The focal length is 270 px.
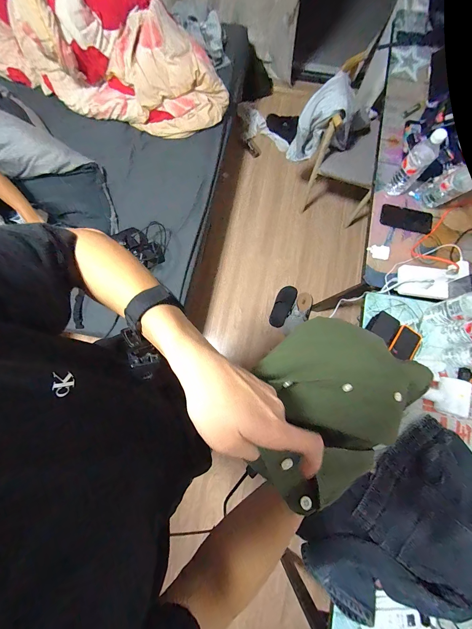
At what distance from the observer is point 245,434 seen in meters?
0.228

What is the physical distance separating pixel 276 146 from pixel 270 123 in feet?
0.476

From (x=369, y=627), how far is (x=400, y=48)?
180.4 cm

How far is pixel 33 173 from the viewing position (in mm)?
1096

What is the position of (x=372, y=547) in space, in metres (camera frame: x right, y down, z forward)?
(0.331, 0.565, 0.663)

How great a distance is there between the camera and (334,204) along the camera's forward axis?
5.454 ft

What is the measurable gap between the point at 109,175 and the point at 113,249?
47.76 inches

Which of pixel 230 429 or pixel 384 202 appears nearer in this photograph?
pixel 230 429

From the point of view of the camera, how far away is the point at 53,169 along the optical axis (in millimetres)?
1116

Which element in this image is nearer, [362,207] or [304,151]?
[304,151]

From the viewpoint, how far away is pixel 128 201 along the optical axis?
4.256 ft

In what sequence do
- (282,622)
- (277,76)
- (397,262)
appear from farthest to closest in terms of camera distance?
1. (277,76)
2. (282,622)
3. (397,262)

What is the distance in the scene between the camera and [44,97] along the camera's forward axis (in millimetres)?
1305

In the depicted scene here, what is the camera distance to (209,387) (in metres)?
0.243

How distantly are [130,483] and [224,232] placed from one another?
1592mm

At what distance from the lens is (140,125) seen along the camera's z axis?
1254 millimetres

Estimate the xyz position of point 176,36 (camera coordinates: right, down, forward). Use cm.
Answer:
(-24.8, -115.1, 110.2)

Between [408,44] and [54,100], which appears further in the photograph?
[54,100]

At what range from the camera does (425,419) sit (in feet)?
2.530

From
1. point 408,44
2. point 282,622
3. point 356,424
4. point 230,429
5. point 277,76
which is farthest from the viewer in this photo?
point 277,76

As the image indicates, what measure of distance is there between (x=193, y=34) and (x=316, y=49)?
1359mm

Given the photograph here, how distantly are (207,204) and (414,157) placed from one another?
820 millimetres

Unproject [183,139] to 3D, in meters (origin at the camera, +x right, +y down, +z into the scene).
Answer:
(-0.252, -0.842, 1.285)
